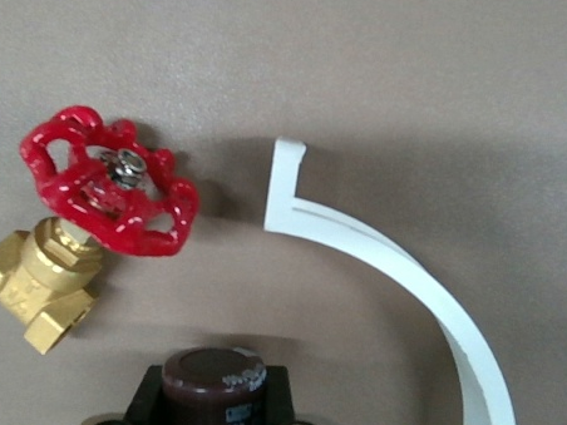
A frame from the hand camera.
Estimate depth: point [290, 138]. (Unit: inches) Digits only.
6.2

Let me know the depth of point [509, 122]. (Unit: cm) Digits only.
15.8

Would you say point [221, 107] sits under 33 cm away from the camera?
yes

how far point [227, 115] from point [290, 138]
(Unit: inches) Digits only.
0.9

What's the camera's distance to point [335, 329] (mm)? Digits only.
167

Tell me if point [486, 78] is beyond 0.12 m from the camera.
yes

